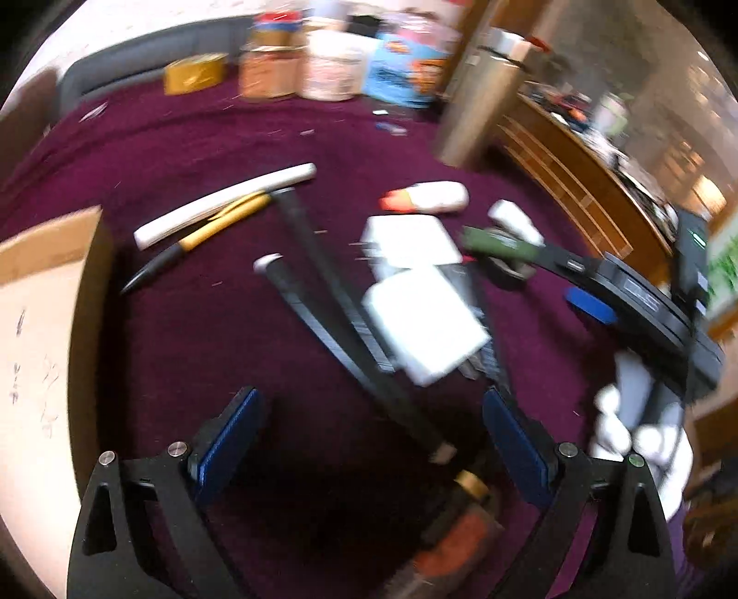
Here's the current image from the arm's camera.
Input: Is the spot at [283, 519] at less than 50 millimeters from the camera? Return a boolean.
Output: False
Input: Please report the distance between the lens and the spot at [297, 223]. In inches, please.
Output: 7.3 inches
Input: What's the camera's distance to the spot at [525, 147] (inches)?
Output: 30.4 inches
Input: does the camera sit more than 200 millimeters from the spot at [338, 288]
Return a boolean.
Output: False
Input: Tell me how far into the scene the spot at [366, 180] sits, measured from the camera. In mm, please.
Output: 235 millimeters
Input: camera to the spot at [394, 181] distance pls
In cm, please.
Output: 24.8 centimeters
